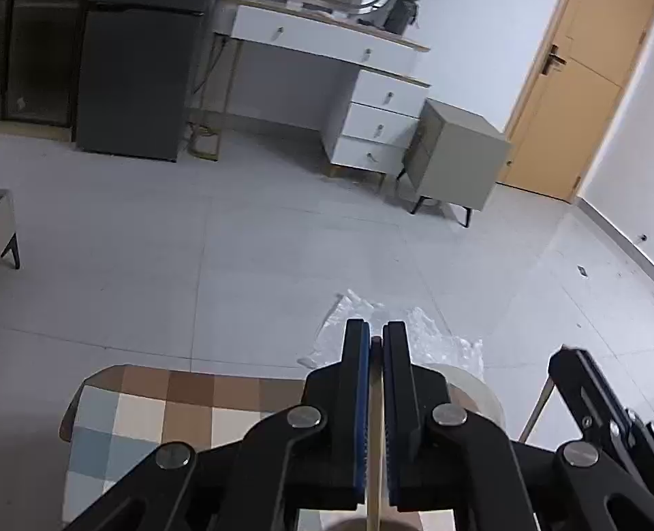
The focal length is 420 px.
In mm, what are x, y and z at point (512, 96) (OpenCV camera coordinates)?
(1128, -1034, 2250)

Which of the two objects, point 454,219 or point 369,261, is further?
point 454,219

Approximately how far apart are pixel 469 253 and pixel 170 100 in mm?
1413

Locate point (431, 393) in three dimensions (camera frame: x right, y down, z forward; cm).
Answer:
(2.4, 3.0, 9.3)

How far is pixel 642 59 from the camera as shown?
2137mm

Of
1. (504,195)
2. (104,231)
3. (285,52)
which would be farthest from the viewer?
(504,195)

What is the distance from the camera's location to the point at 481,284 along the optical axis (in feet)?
5.17

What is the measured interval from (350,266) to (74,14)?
150.8 centimetres

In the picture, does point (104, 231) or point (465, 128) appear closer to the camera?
point (104, 231)

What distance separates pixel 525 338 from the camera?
1362 mm

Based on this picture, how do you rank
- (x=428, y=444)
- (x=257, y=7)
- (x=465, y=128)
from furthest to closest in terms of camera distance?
(x=465, y=128) > (x=257, y=7) > (x=428, y=444)

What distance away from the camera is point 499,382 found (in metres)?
1.15

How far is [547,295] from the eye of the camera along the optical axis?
164.8 centimetres

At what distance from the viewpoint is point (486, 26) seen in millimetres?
1939

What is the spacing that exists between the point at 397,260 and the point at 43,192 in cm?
135.9

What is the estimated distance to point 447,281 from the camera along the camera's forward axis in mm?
1533

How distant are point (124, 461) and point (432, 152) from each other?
1.63m

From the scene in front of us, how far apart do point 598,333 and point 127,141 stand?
84.31 inches

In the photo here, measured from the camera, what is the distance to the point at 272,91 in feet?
6.82

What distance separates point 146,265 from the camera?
3.848ft

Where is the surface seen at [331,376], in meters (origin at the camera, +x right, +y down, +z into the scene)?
(0.001, 0.027, 0.101)

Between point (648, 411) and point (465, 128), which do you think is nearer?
point (648, 411)

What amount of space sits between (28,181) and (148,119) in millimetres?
558
